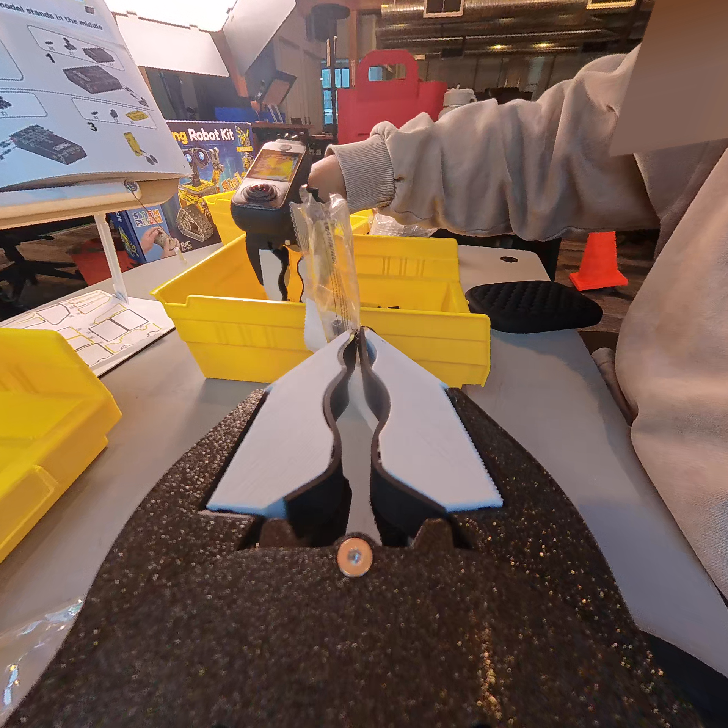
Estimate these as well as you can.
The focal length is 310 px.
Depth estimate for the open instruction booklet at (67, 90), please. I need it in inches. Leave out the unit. 11.0
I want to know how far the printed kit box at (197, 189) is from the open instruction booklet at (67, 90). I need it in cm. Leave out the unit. 36.8
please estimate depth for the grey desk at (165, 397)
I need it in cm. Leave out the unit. 30.2
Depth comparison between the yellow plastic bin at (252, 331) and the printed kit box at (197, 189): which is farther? printed kit box
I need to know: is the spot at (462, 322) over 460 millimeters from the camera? no
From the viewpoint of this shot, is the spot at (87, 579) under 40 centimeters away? yes
